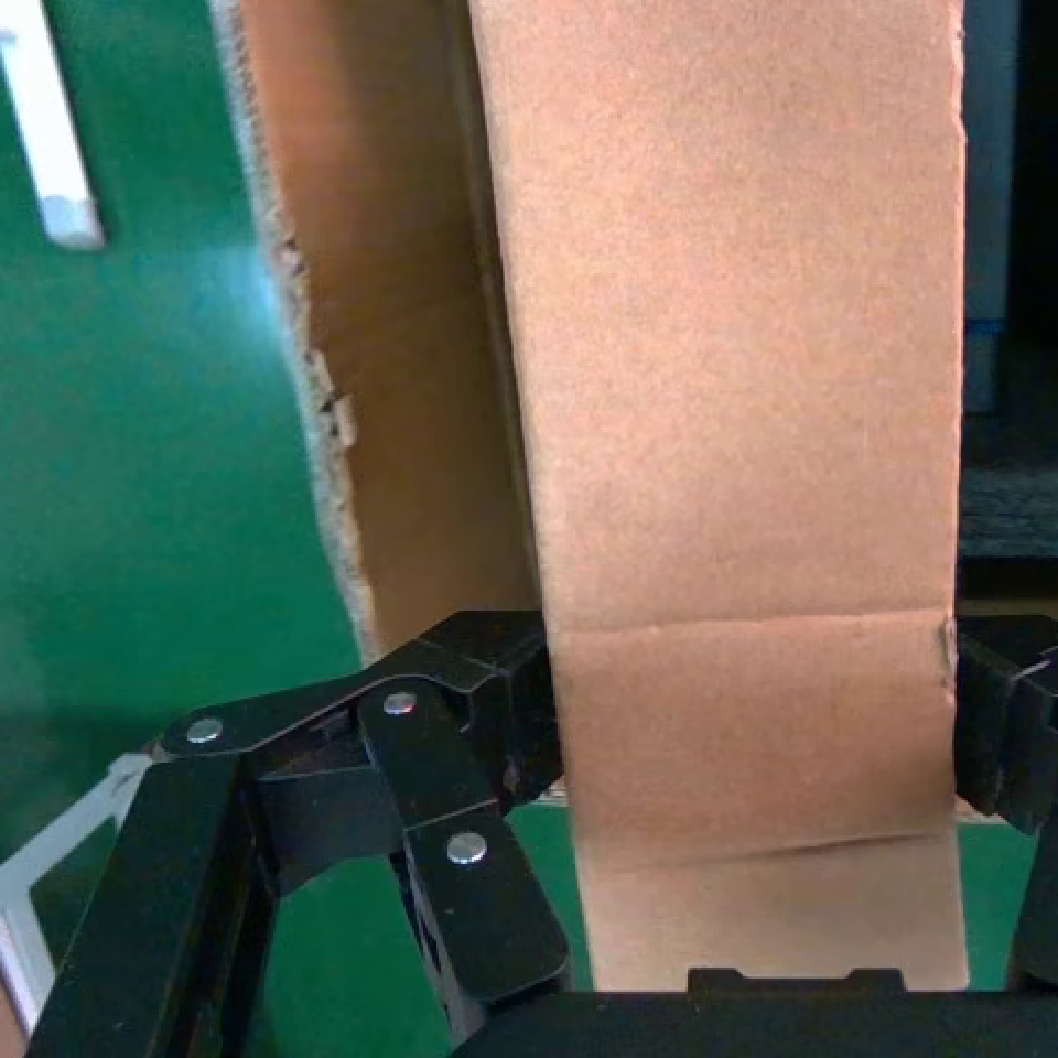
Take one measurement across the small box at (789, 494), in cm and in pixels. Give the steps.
True span ≈ 5.5 cm
Opposite edges: (531, 496), (954, 493)
Apparent span = √((954 − 531)² + (496 − 493)²) = 423 px
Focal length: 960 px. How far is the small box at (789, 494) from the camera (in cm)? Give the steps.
Distance from the camera = focal length × true span / apparent span = 960 × 5.5 / 423 = 12.5 cm
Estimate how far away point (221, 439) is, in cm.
143.1
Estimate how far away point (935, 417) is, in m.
0.12
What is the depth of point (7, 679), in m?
1.75
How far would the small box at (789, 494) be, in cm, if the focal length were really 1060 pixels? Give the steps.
Distance from the camera = focal length × true span / apparent span = 1060 × 5.5 / 423 = 13.8 cm
